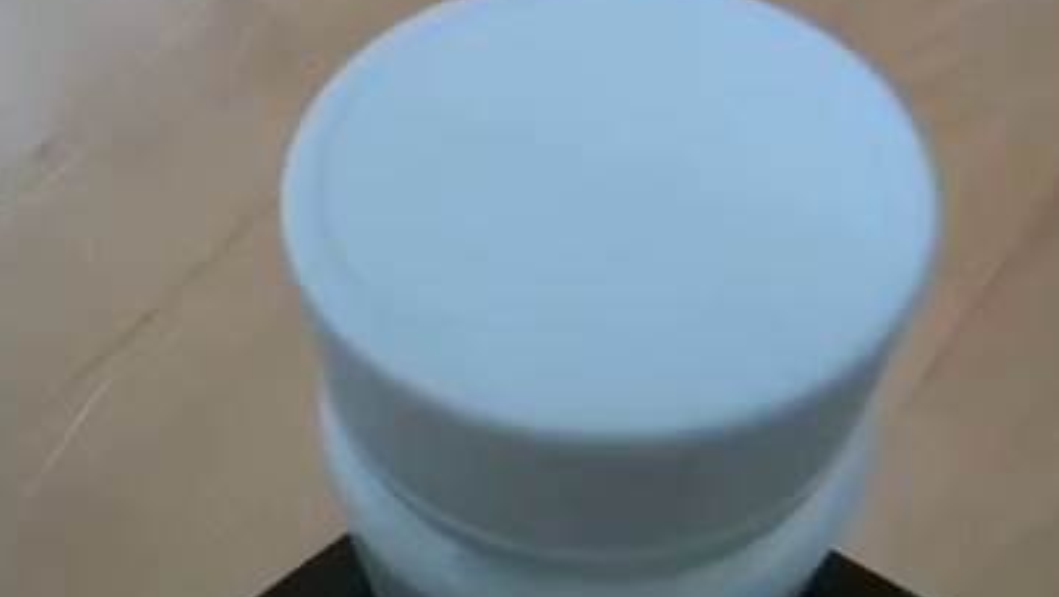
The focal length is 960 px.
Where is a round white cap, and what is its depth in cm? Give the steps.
Position in the image: (613, 198)
Edges: (300, 289), (934, 241)
Apparent span = sqrt((934 - 300)^2 + (289 - 241)^2) = 636 px
Real span: about 3.8 cm
Distance from the camera = focal length * real span / apparent span = 960 * 3.8 / 636 = 5.7 cm
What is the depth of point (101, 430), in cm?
14.1
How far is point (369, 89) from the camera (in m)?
0.066
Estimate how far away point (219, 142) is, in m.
0.174
